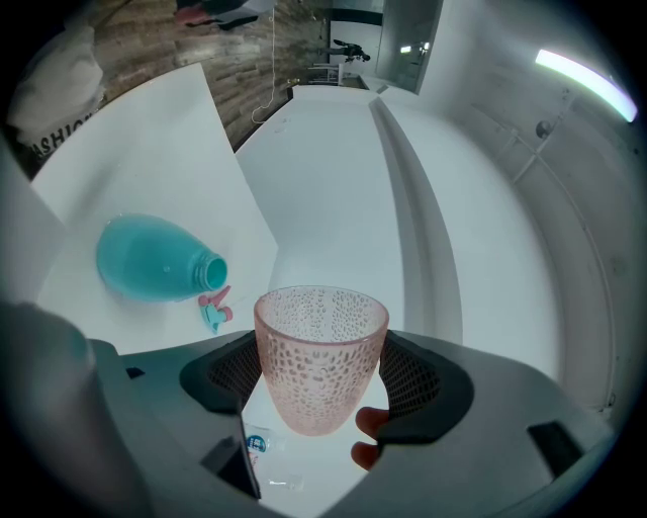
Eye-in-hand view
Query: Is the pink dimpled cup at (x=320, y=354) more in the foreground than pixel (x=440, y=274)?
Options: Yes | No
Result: Yes
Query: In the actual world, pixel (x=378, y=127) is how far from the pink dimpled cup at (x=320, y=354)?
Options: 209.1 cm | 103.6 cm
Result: 209.1 cm
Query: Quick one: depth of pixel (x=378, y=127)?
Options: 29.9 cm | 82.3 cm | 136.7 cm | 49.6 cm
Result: 136.7 cm
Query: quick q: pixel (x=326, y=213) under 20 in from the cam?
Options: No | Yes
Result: No
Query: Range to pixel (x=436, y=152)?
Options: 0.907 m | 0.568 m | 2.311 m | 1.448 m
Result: 0.907 m
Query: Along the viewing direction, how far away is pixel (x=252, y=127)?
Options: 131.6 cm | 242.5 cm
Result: 131.6 cm
